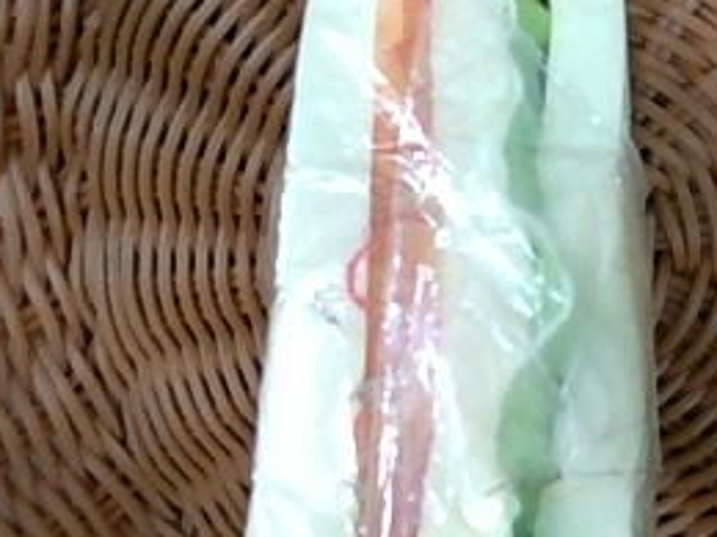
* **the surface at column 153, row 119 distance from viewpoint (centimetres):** 23.0
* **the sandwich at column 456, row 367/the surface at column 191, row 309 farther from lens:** surface at column 191, row 309
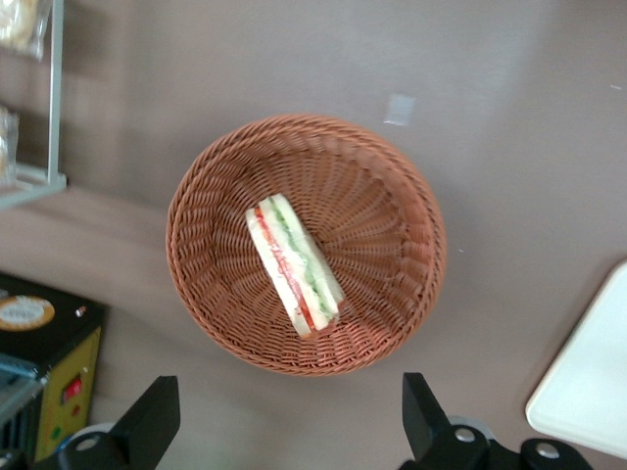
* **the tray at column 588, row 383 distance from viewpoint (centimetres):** 49.1
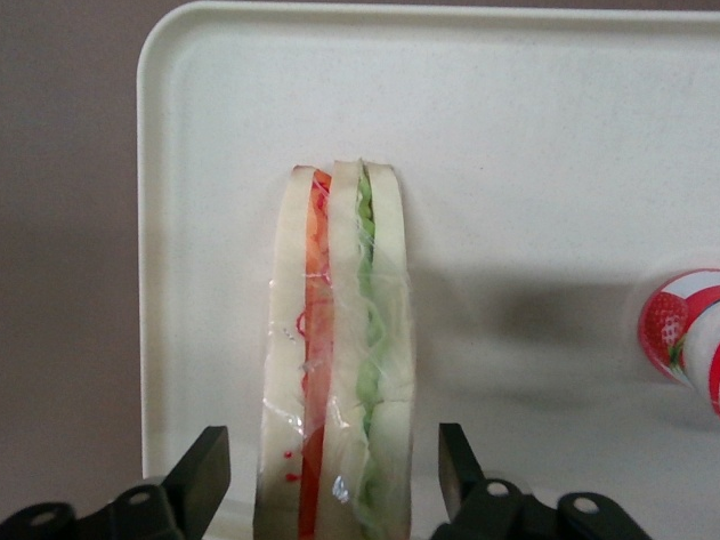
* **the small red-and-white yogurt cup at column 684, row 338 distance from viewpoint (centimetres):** 15.3
